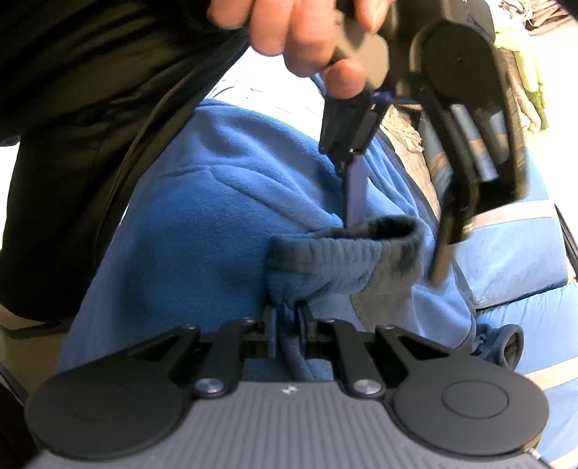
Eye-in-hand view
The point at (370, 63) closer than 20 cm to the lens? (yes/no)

Yes

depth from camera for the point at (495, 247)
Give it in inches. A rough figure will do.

Approximately 19 in

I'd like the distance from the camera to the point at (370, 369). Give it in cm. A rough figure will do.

Approximately 6 cm

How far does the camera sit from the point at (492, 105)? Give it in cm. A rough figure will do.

Approximately 8 cm

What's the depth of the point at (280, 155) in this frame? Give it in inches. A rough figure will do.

Approximately 9 in

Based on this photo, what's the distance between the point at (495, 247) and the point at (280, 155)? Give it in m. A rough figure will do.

Approximately 0.53 m

